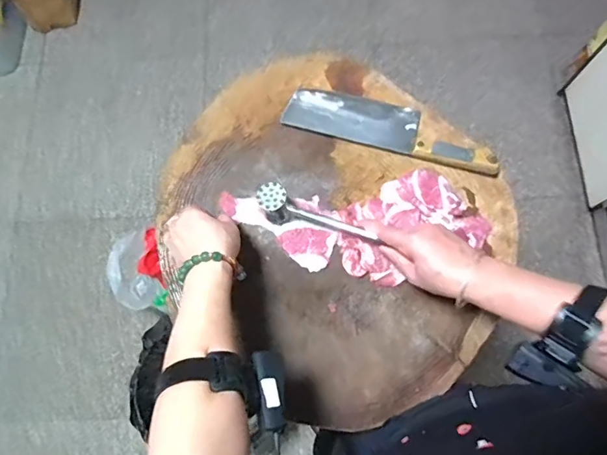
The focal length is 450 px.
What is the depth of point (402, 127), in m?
0.61
